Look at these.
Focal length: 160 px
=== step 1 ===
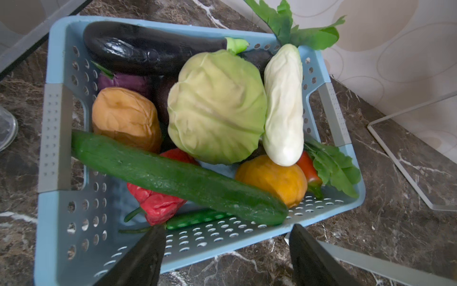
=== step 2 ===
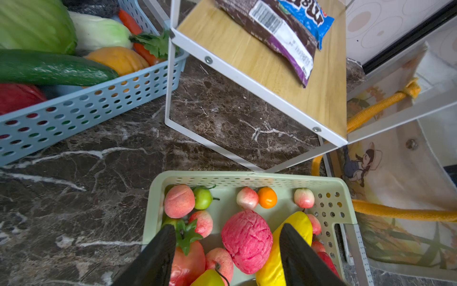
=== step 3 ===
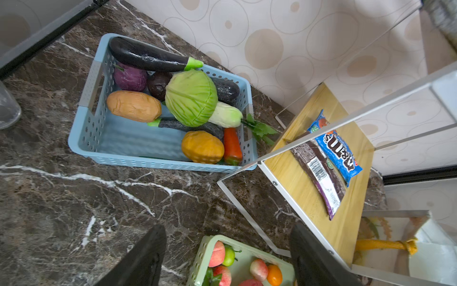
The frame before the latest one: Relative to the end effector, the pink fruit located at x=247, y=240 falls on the right.
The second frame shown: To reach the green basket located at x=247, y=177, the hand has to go right.
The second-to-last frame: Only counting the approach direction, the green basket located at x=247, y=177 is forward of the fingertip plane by 10.7 centimetres.
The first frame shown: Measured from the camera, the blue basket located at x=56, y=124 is 12.0 centimetres away.
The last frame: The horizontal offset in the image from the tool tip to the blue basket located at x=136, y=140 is 17.4 centimetres to the left.
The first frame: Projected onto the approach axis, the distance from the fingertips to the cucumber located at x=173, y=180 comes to 4.0 centimetres.
